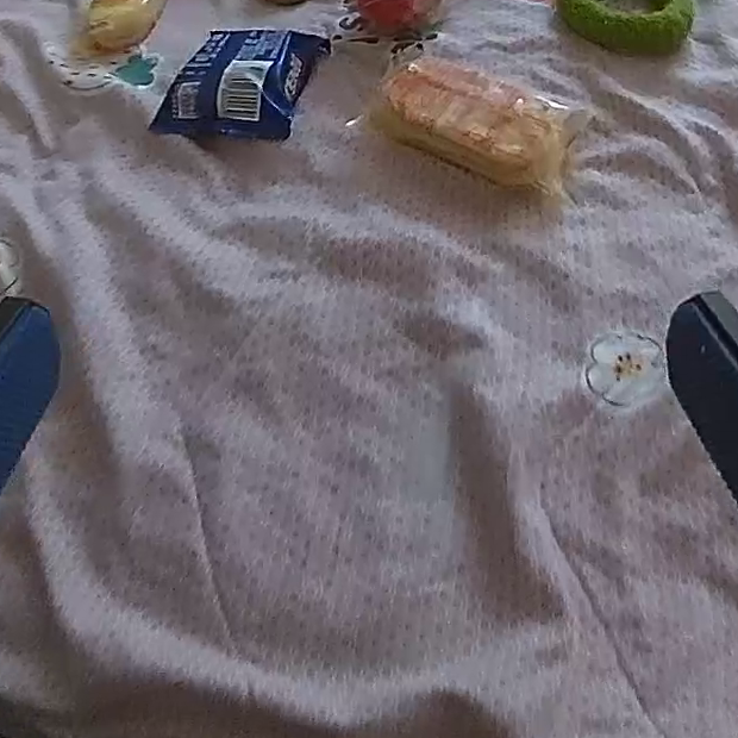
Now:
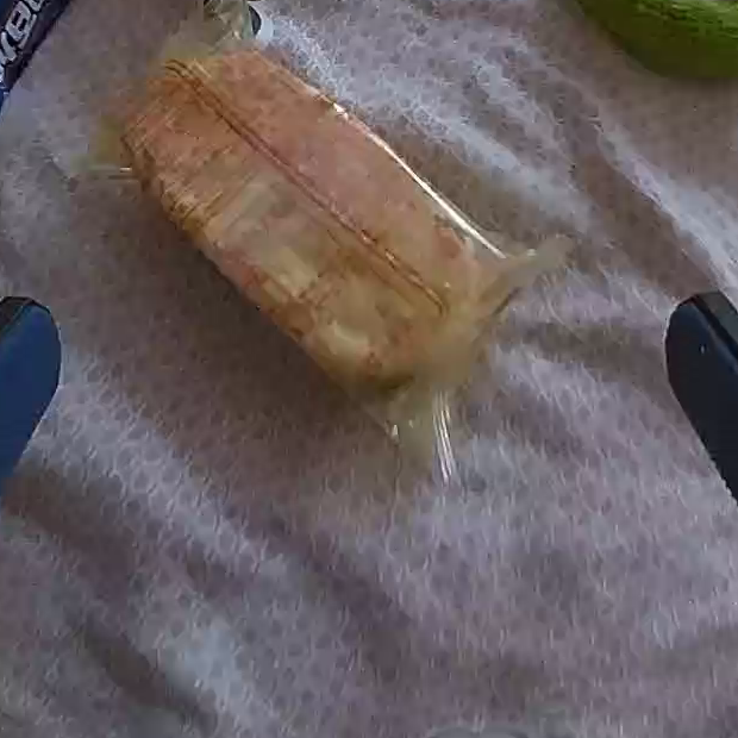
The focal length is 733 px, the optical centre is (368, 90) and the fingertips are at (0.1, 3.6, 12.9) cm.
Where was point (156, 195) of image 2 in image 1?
[405, 123]
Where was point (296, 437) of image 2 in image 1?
[492, 212]
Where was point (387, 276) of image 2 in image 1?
[521, 121]
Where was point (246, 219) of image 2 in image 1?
[453, 116]
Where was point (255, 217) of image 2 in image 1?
[457, 114]
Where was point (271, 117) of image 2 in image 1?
[453, 79]
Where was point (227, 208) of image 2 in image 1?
[444, 113]
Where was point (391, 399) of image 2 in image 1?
[532, 173]
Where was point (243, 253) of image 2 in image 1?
[456, 127]
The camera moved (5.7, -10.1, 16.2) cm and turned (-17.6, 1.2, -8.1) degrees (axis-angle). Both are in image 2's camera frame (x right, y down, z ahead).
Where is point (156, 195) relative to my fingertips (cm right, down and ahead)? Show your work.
In image 1: (405, 123)
Lens distortion: small
With the camera's turn undone = (405, 123) rotated by (17.6, -1.2, 8.1) degrees = (402, -102)
Parallax in y = -102 - 195 = -297 px
Pixels from centre = -102 - 90 = -192 px
Depth = (focal length * move down - pixels from centre * move ahead) / parallax = (733 * (-10.1) - (-192) * 16.2) / (-297) = (-7403.3 - (-3110.4)) / (-297) = -4292.9 / (-297) = 14.5 cm
Right of the camera = (x - centre x) * depth / focal length = (156 - 368) * 14.5 / 733 = -4.2 cm
Down from the camera = (y - centre y) * depth / focal length = (195 - 90) * 14.5 / 733 = 2.1 cm
Offset = (right, down, depth) - fingertips = (-4.2, 2.1, 14.5) - (0.1, 3.6, 12.9) = (-4.3, -1.5, 1.6) cm
Between the fingers? no
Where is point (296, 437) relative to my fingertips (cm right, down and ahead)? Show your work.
In image 1: (492, 212)
Lens distortion: noticeable, but triangulation still works here
With the camera's turn undone = (492, 212) rotated by (17.6, -1.2, 8.1) degrees = (473, 1)
Parallax in y = 1 - 437 = -436 px
Pixels from centre = 1 - 90 = -89 px
Depth = (focal length * move down - pixels from centre * move ahead) / parallax = (733 * (-10.1) - (-89) * 16.2) / (-436) = (-7403.3 - (-1441.8)) / (-436) = -5961.5 / (-436) = 13.7 cm
Right of the camera ≈ -1.5 cm
Down from the camera ≈ 7.1 cm
Offset = (right, down, depth) - fingertips = (-1.5, 7.1, 13.7) - (0.1, 3.6, 12.9) = (-1.6, 3.5, 0.8) cm
Between the fingers? no
